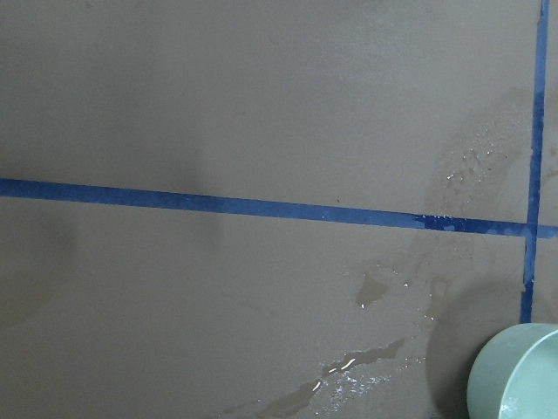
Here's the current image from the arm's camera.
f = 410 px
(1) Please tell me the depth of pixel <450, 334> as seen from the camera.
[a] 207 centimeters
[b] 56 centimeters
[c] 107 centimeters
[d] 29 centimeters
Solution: [d]
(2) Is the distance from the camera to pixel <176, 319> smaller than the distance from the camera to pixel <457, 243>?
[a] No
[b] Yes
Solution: [b]
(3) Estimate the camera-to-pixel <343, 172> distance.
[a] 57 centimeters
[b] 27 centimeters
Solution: [b]
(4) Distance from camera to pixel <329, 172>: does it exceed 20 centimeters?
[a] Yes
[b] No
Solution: [a]
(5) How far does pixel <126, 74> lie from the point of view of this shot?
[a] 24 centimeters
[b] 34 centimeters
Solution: [a]
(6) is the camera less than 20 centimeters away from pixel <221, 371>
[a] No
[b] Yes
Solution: [a]
